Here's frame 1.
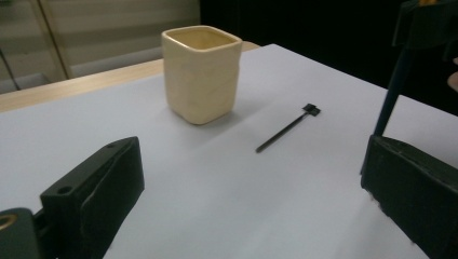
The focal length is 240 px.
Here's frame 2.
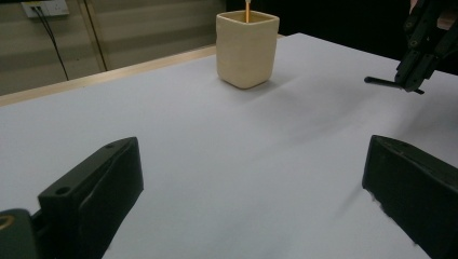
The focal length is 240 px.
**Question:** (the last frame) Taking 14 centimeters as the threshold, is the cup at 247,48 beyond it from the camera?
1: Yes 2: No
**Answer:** 1

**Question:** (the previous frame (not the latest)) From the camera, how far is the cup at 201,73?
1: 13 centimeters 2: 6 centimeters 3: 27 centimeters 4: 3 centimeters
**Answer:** 3

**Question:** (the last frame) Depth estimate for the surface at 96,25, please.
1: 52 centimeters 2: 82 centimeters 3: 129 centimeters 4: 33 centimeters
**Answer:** 3

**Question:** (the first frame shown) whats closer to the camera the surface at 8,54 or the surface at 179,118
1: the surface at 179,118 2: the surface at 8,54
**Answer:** 1

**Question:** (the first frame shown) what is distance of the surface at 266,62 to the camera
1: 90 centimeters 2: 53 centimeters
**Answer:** 2

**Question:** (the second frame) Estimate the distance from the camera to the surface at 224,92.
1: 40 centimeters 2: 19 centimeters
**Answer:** 1

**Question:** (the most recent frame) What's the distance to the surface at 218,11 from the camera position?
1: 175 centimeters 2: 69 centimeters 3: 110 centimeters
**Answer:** 1

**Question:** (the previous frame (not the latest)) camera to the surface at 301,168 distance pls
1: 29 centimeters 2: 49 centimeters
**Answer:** 1

